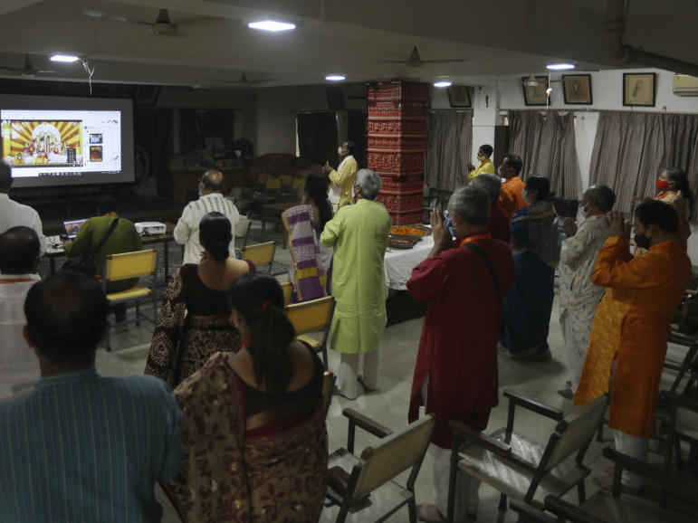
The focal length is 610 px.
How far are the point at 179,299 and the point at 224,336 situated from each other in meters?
0.27

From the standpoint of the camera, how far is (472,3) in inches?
160

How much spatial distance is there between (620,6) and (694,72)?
116 centimetres

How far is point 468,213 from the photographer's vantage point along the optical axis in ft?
8.83

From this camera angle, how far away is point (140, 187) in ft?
42.5

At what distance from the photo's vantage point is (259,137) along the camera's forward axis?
14.1 m

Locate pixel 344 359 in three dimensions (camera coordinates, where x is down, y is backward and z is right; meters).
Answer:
(0.69, -4.26, -0.03)

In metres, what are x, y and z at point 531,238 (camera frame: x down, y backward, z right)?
(-0.18, -4.84, 1.45)

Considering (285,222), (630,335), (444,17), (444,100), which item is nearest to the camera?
(630,335)

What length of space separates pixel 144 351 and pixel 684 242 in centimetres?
463

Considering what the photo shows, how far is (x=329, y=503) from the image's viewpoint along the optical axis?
2.45m

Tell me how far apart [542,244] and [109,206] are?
12.1ft

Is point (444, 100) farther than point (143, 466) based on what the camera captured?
Yes

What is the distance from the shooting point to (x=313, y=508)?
1904 mm

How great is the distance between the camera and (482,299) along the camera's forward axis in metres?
2.70

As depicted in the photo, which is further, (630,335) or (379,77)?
(379,77)

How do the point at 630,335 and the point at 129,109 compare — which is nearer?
the point at 630,335

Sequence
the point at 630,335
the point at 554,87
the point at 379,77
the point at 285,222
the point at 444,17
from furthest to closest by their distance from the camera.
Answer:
the point at 554,87 > the point at 379,77 > the point at 285,222 > the point at 444,17 > the point at 630,335

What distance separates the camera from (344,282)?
4.11m

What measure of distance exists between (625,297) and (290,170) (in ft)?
34.2

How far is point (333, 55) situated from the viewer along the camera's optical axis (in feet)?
21.8

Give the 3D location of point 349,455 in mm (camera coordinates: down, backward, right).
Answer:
(880, -2754, 0)

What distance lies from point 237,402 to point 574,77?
857cm
